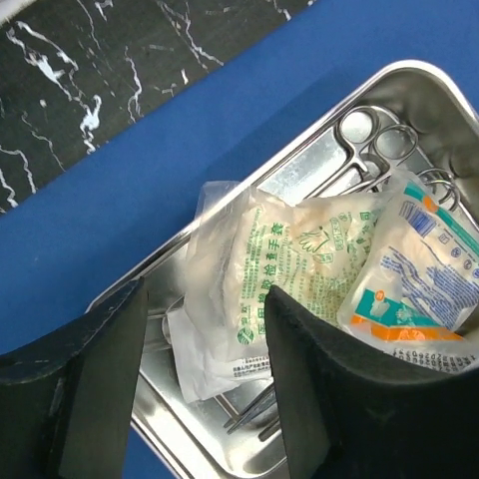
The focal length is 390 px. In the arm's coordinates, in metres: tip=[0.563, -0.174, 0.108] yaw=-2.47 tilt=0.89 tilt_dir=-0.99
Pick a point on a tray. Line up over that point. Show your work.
Tray: at (411, 94)
Going straight down, the gripper lands at: (192, 279)
Error right in the picture ≈ 0.124 m
Error up in the picture ≈ 0.105 m
Picture right, in the arm's axes = (cos(yaw), sin(yaw)) = (cos(-2.47), sin(-2.47)) = (-0.783, -0.622)
Picture up, in the arm's axes = (-sin(yaw), cos(yaw)) = (0.622, -0.783)
Move = error right × picture right + error up × picture up = 0.124 × (-0.783, -0.622) + 0.105 × (0.622, -0.783) = (-0.032, -0.159) m
Target = tip + move = (0.563, -0.174) + (-0.032, -0.159) = (0.531, -0.333) m
Length of the move = √((-0.032)² + (-0.159)²) = 0.162 m
Lined up already (within 0.02 m)? 0.162 ≥ 0.02, so no
